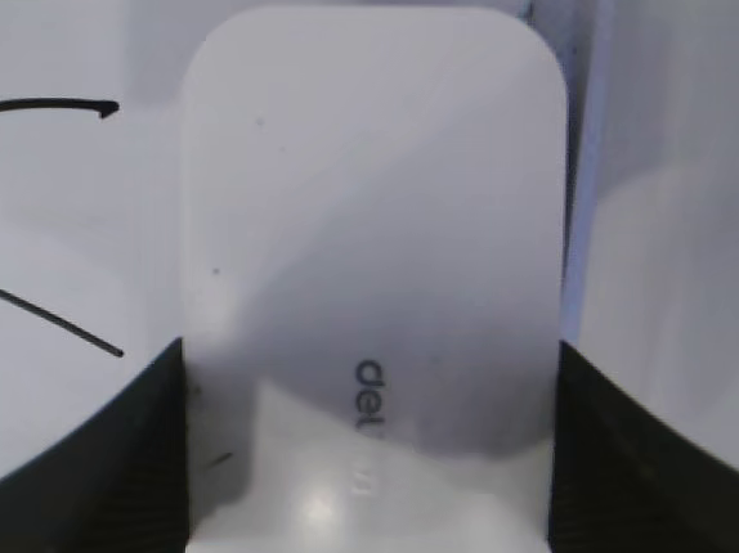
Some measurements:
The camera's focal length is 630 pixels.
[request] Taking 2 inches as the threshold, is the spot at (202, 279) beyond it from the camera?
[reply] yes
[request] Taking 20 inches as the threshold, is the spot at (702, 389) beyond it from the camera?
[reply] no
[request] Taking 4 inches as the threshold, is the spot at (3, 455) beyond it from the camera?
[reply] yes
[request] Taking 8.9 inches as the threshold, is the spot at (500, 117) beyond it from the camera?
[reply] no
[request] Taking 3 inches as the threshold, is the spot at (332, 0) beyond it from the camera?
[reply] yes
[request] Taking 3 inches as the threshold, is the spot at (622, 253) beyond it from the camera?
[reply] yes
